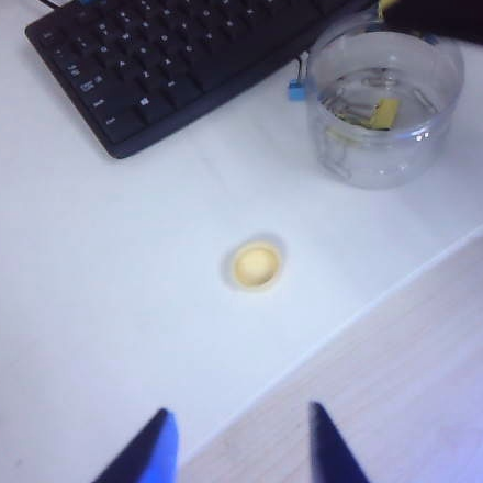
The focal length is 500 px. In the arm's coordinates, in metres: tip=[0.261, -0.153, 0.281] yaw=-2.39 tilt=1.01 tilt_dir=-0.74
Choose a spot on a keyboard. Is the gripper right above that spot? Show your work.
Keyboard: at (166, 41)
Spot straight below the gripper: (315, 470)
Gap right in the picture ≈ -0.113 m
Gap up in the picture ≈ 0.294 m
Picture right, in the arm's axes = (cos(yaw), sin(yaw)) = (cos(-2.39), sin(-2.39)) = (-0.731, -0.683)
Picture up, in the arm's axes = (-sin(yaw), cos(yaw)) = (0.683, -0.731)
Move = gap right * picture right + gap up * picture up = -0.113 * (-0.731, -0.683) + 0.294 * (0.683, -0.731) = (0.283, -0.138) m
Target = tip + move = (0.261, -0.153) + (0.283, -0.138) = (0.544, -0.291) m
Length of the move = sqrt(0.283^2 + (-0.138)^2) = 0.315 m
Lined up (within 0.02 m)? 0.315 >= 0.02, so no
